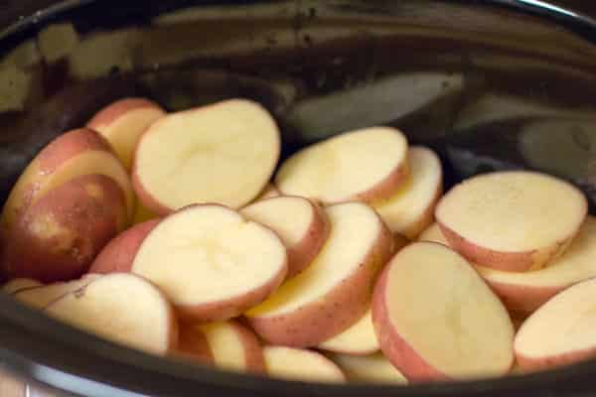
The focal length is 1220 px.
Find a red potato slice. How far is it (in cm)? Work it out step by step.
Pixel: (212, 262)
Endpoints: (136, 254), (285, 268)
Size in pixels = sqrt((285 - 136)**2 + (268 - 254)**2) = 150 px
Real size ~ 5.6 cm
Distance = focal length * real size / size in pixels = 1220 * 5.6 / 150 = 45.5 cm
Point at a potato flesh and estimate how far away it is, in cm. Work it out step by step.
Pixel: (514, 211)
Endpoints: (436, 211), (585, 211)
Size in pixels = 585 - 436 = 149 px
Real size ~ 6.2 cm
Distance = focal length * real size / size in pixels = 1220 * 6.2 / 149 = 50.8 cm
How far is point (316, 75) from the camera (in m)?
0.54
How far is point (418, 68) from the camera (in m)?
0.53
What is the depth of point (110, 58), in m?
0.52
